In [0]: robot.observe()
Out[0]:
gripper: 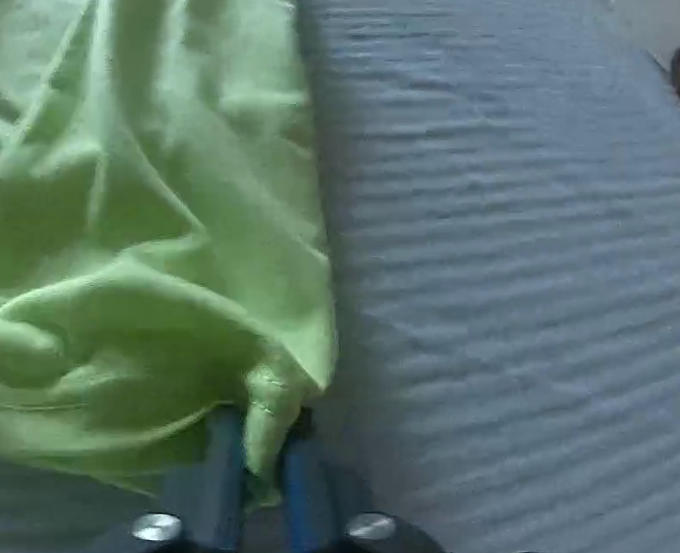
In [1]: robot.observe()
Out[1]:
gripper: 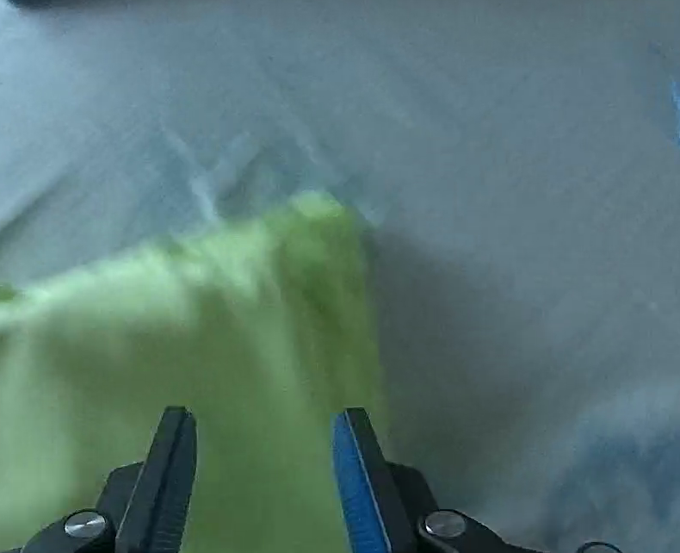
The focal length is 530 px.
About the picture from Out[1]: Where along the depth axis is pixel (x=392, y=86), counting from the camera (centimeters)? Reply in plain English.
Its depth is about 25.0 cm.
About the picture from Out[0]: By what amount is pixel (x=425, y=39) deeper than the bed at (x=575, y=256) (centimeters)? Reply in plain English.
It's 4.3 cm farther away.
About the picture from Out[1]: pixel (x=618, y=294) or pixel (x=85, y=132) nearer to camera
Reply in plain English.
Pixel (x=618, y=294), I think.
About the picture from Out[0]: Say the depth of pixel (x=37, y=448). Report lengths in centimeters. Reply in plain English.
The camera is 10.9 cm from pixel (x=37, y=448).
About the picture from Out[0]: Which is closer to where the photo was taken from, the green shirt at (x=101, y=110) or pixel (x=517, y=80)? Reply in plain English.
The green shirt at (x=101, y=110), it seems.
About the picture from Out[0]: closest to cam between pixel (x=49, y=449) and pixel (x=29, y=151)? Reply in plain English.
Looks like pixel (x=49, y=449).
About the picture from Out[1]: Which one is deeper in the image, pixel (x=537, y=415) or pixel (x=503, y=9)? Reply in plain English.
Probably pixel (x=503, y=9).
